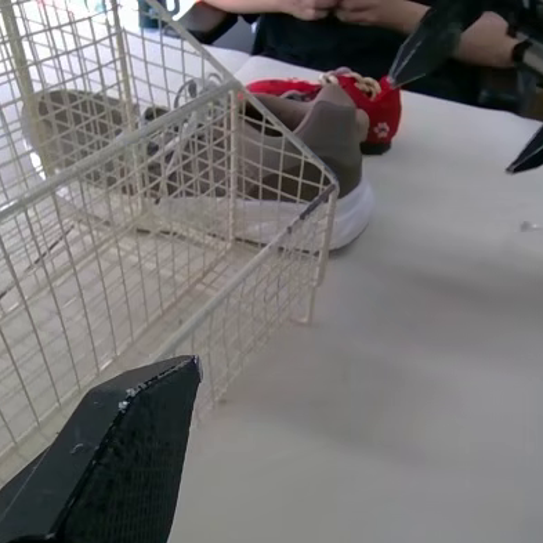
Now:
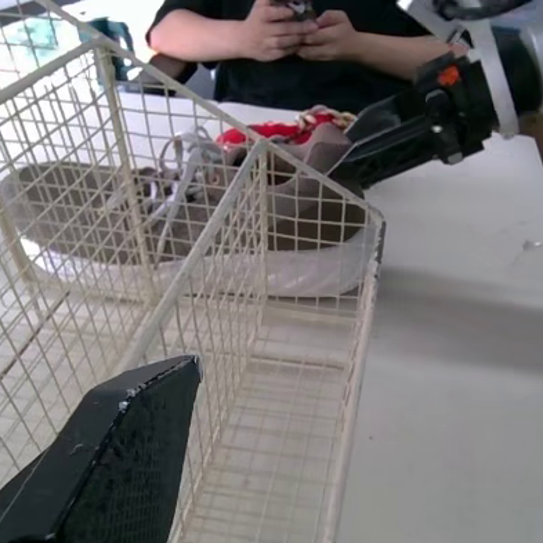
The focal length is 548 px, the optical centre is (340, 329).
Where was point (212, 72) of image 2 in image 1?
[252, 26]
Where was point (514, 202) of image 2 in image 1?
[521, 185]
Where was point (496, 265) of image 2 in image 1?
[491, 241]
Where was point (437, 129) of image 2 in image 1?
moved
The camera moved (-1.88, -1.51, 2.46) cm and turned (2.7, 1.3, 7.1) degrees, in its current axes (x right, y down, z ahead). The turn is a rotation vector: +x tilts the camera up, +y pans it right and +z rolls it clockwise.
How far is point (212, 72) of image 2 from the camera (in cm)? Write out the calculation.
In image 1: (252, 26)
Lens distortion: small
With the camera's turn undone = (252, 26) rotated by (-2.7, -1.3, -7.1) degrees = (207, 71)
Parallax in x = 207 - 212 = -5 px, too small to triangulate
Depth ~ 101.0 cm
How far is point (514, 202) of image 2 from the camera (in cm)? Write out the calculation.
In image 1: (521, 185)
Lens distortion: small
With the camera's turn undone = (521, 185) rotated by (-2.7, -1.3, -7.1) degrees = (488, 193)
Parallax in x = 488 - 514 = -26 px
Pixels from centre = 488 - 340 = 148 px
Depth = (focal length * move right - pixels from centre * move ahead) / parallax = (548 * (-1.88) - 148 * 2.46) / (-26) = (-1030.24 - 364.08) / (-26) = -1394.32 / (-26) = 53.6 cm
